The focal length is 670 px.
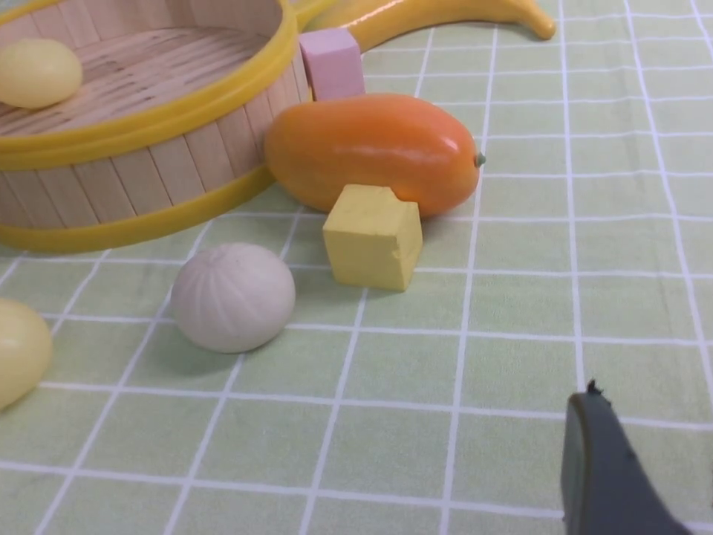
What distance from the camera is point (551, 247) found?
0.313m

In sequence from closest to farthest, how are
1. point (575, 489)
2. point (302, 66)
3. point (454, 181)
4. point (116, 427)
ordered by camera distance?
point (575, 489) → point (116, 427) → point (454, 181) → point (302, 66)

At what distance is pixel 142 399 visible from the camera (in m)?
0.283

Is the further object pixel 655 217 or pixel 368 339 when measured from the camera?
pixel 655 217

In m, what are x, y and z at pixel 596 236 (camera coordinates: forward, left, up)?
(0.313, -0.114, 0.015)

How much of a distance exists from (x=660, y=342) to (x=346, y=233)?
136 mm

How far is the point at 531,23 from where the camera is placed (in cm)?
47.5

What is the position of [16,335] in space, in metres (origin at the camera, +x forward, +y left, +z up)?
(0.279, 0.135, -0.027)

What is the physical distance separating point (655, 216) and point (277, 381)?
0.194 m

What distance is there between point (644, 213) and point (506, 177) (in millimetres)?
74

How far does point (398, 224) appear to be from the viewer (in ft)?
0.943

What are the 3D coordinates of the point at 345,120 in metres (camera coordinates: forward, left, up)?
(0.321, 0.005, 0.069)

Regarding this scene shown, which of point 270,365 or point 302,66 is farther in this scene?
point 302,66

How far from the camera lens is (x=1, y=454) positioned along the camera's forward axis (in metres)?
0.274

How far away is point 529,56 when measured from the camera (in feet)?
1.489

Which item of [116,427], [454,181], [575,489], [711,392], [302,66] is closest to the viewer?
[575,489]

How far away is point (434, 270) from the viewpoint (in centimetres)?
31.4

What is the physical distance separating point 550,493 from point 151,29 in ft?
1.373

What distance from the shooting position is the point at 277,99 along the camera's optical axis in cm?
36.5

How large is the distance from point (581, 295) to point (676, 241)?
56 millimetres

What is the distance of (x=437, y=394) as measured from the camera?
260 millimetres

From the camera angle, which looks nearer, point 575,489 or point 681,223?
point 575,489

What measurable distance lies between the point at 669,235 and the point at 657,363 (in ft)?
0.258
